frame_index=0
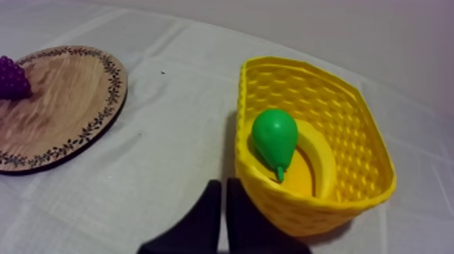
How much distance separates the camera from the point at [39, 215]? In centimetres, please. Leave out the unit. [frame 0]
22.3
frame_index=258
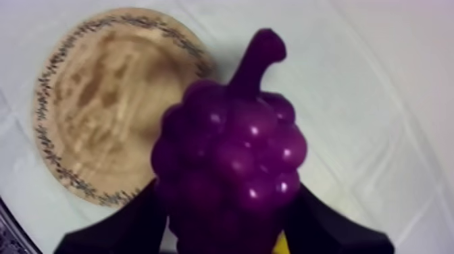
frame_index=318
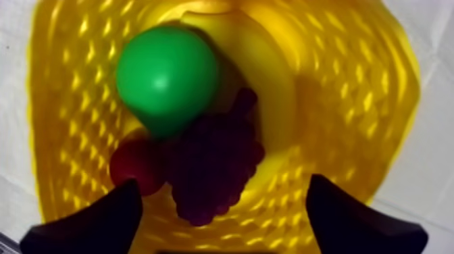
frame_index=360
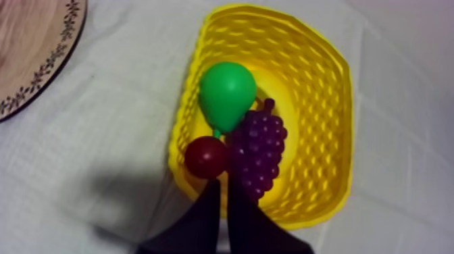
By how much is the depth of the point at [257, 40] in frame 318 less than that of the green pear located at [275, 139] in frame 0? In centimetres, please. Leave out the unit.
14.9
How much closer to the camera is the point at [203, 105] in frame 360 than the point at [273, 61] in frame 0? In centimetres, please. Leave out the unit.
5.2
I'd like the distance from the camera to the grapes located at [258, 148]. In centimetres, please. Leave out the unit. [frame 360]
27.2
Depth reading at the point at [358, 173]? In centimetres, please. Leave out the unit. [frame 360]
37.2
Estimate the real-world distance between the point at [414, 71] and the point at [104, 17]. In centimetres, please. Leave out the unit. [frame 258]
58.4
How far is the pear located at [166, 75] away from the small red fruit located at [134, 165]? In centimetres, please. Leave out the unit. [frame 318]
7.8
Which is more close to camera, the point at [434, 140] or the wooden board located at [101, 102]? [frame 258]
wooden board located at [101, 102]
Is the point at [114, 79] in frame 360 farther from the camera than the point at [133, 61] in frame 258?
No
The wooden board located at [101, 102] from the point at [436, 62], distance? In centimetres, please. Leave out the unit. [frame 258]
67.5
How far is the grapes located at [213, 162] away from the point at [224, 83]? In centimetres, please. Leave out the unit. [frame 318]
5.2
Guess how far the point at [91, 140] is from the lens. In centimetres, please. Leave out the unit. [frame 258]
35.2
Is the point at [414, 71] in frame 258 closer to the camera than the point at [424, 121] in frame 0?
Yes
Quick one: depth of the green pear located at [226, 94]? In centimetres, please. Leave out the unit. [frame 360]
27.5
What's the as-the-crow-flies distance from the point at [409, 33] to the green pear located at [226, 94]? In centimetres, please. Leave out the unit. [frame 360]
49.3
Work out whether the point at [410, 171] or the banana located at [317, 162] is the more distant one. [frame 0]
point at [410, 171]
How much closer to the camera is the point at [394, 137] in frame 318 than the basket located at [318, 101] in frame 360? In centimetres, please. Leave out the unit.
19.8
